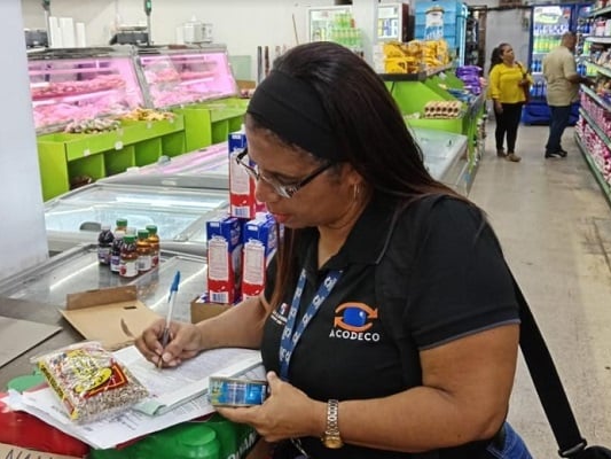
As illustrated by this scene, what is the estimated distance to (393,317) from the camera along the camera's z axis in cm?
117

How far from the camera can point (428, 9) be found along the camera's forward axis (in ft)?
35.4

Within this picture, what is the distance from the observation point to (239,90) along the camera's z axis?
8.35 meters

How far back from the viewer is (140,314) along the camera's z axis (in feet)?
6.67

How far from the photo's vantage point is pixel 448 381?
113cm

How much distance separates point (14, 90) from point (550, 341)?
3.13 metres

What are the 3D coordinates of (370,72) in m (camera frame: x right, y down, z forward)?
(0.12, -0.28, 1.23)

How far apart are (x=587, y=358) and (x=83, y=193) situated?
9.64 feet

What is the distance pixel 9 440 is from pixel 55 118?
4447mm

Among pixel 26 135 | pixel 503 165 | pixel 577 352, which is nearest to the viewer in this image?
pixel 26 135

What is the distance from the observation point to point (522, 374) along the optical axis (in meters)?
3.58

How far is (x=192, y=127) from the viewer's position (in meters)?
6.71

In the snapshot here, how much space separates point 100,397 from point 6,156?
1.53 m

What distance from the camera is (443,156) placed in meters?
5.03

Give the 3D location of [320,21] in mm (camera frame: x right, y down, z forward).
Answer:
(194, -2726, 8970)

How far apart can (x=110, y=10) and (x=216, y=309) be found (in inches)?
376

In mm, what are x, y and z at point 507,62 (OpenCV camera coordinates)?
(3008, -2488, 10291)

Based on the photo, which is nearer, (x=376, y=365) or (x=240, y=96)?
(x=376, y=365)

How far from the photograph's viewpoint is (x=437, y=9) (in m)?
10.7

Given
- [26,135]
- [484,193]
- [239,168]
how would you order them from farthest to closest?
[484,193] → [26,135] → [239,168]

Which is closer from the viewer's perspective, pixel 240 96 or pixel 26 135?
pixel 26 135

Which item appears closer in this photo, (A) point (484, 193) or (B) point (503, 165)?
(A) point (484, 193)

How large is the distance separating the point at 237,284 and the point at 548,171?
26.6 ft
